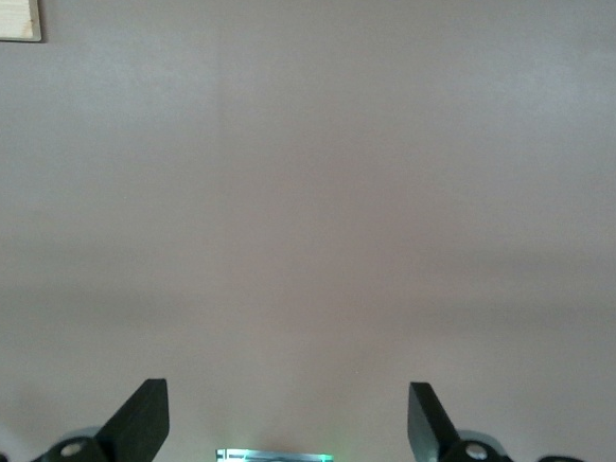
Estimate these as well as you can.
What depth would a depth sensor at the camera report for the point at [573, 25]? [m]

0.509

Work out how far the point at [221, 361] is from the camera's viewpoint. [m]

0.643

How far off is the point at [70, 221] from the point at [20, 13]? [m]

0.276

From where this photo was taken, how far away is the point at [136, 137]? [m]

0.576

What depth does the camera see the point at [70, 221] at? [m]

0.609

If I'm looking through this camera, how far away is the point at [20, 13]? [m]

0.540

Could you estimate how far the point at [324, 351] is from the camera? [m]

0.627

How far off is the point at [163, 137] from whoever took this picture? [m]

0.574

